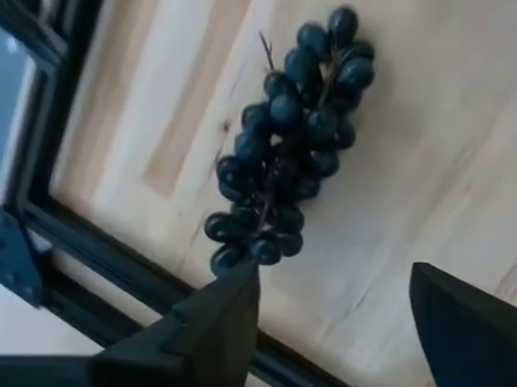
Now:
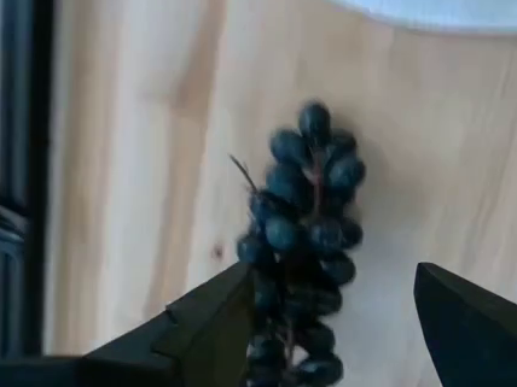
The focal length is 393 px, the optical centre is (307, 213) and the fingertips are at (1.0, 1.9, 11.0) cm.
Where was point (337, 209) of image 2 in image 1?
[339, 108]
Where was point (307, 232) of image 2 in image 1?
[307, 114]
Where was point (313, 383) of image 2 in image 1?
[273, 243]
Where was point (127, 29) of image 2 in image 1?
out of view
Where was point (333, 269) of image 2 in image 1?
[320, 160]
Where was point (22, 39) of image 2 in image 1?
out of view
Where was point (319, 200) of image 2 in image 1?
[325, 96]
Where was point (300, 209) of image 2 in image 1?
[307, 99]
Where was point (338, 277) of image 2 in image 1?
[322, 168]
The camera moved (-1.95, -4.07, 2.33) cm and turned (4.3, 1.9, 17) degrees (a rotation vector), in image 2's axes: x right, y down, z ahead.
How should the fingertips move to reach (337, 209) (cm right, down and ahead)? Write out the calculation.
Same point in image 1: (339, 108)
Lens distortion: small
Corrected for the turn = (339, 108) rotated by (-4.3, -1.9, -17) degrees = (298, 136)
Disparity in y = 136 - 209 = -73 px
Pixels from centre = 136 - 213 = -77 px
Depth = (focal length × move down - pixels from centre × move ahead) / disparity = (393 × (-4.07) - (-77) × 2.33) / (-73) = (-1599.51 - (-179.41)) / (-73) = -1420.1 / (-73) = 19.5 cm
Right of the camera = (x - centre x) × depth / focal length = (337 - 307) × 19.5 / 393 = 1.5 cm
Down from the camera = (y - centre y) × depth / focal length = (209 - 213) × 19.5 / 393 = -0.2 cm
From the fingertips = (right, down, depth) - fingertips = (1.5, -0.2, 19.5) - (1.0, 1.9, 11.0) = (0.5, -2.1, 8.5) cm
Would closing now pinch that exact spot? no
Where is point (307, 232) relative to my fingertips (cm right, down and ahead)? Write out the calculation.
Same point in image 1: (307, 114)
Lens distortion: small
Corrected for the turn = (307, 114) rotated by (-4.3, -1.9, -17) degrees = (270, 150)
Disparity in y = 150 - 232 = -82 px
Pixels from centre = 150 - 213 = -63 px
Depth = (focal length × move down - pixels from centre × move ahead) / disparity = (393 × (-4.07) - (-63) × 2.33) / (-82) = (-1599.51 - (-146.79)) / (-82) = -1452.72 / (-82) = 17.7 cm
Right of the camera = (x - centre x) × depth / focal length = (307 - 307) × 17.7 / 393 = 0.0 cm
Down from the camera = (y - centre y) × depth / focal length = (232 - 213) × 17.7 / 393 = 0.9 cm
From the fingertips = (right, down, depth) - fingertips = (0.0, 0.9, 17.7) - (1.0, 1.9, 11.0) = (-1.0, -1.0, 6.7) cm
Would closing now pinch that exact spot? no
